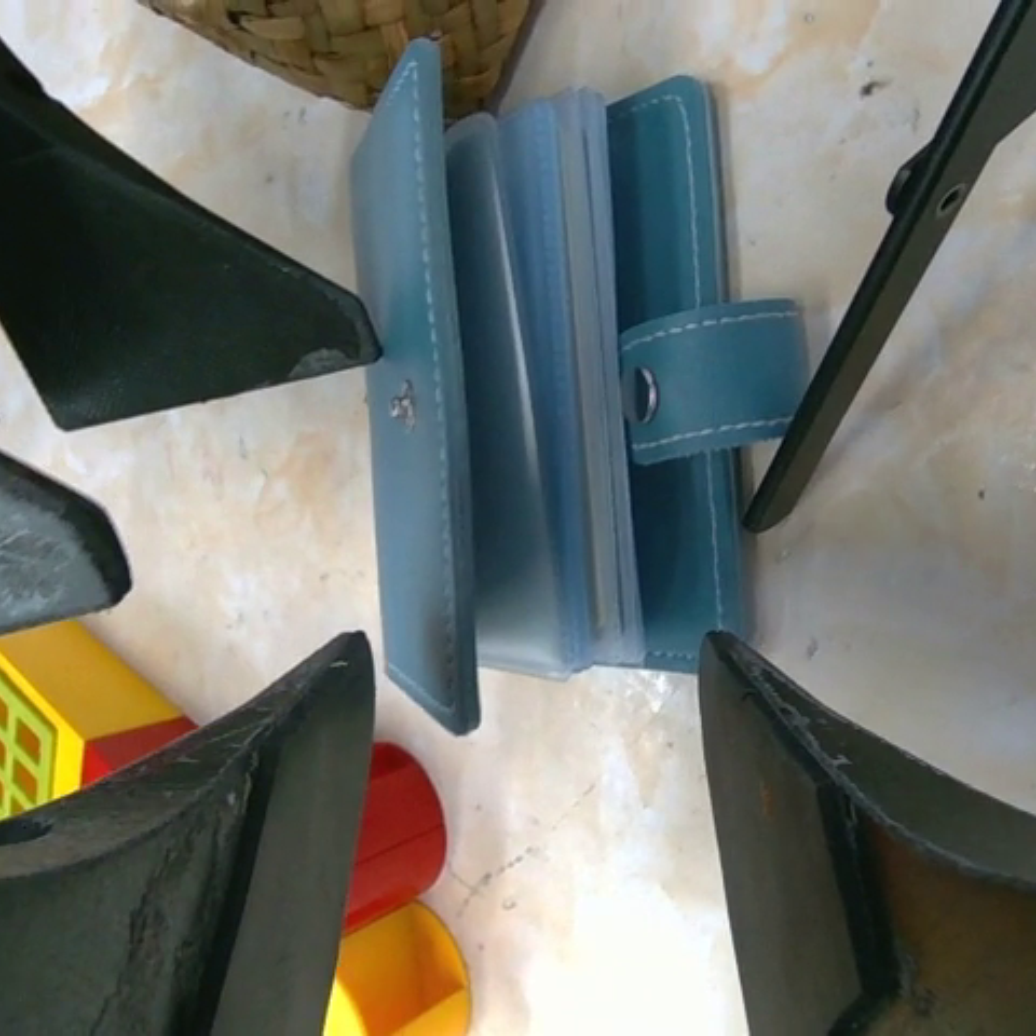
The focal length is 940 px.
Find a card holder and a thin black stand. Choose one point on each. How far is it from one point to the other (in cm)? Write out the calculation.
Card holder: pixel (577, 383), depth ≈ 15.6 cm
Thin black stand: pixel (1034, 55), depth ≈ 9.2 cm
Gap across the image ≈ 5.0 cm
Depth gap = 15.6 - 9.2 = 6.4 cm
Straight-line distance = sqrt(gap across the image^2 + depth gap^2) = sqrt(5.0^2 + 6.4^2) = 8.1 cm
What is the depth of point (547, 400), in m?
0.16
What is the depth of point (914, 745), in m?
0.15
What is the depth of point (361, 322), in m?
0.17
